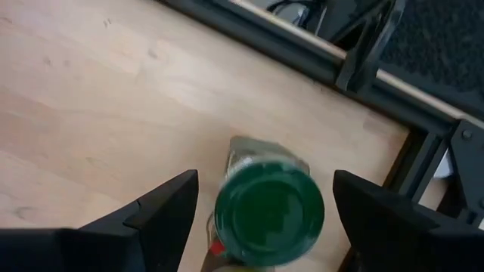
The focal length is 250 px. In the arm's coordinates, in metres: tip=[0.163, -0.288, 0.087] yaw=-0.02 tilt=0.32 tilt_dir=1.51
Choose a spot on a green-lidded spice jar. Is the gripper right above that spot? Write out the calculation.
Green-lidded spice jar: pixel (269, 213)
Where the gripper would land: (266, 179)
Offset right in the picture ≈ -0.001 m
Offset up in the picture ≈ -0.011 m
Picture right, in the arm's axes = (cos(yaw), sin(yaw)) = (cos(-0.02), sin(-0.02)) = (1.000, -0.020)
Picture up, in the arm's axes = (-sin(yaw), cos(yaw)) = (0.020, 1.000)
Move = offset right × picture right + offset up × picture up = -0.001 × (1.000, -0.020) + (-0.011) × (0.020, 1.000) = (-0.001, -0.011) m
New position = tip + move = (0.163, -0.288) + (-0.001, -0.011) = (0.162, -0.299) m
Distance to move = √((-0.001)² + (-0.011)²) = 0.011 m
Lined up (within 0.02 m)? 0.011 < 0.02, so yes
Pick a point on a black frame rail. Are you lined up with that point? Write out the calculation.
Black frame rail: pixel (318, 45)
Where the gripper would land: (266, 179)
Offset right in the picture ≈ 0.045 m
Offset up in the picture ≈ 0.085 m
Picture right, in the arm's axes = (cos(yaw), sin(yaw)) = (cos(-0.02), sin(-0.02)) = (1.000, -0.020)
Picture up, in the arm's axes = (-sin(yaw), cos(yaw)) = (0.020, 1.000)
Move = offset right × picture right + offset up × picture up = 0.045 × (1.000, -0.020) + 0.085 × (0.020, 1.000) = (0.047, 0.084) m
New position = tip + move = (0.163, -0.288) + (0.047, 0.084) = (0.210, -0.204) m
Distance to move = √(0.047² + 0.084²) = 0.096 m
Lined up (within 0.02 m)? 0.096 ≥ 0.02, so no
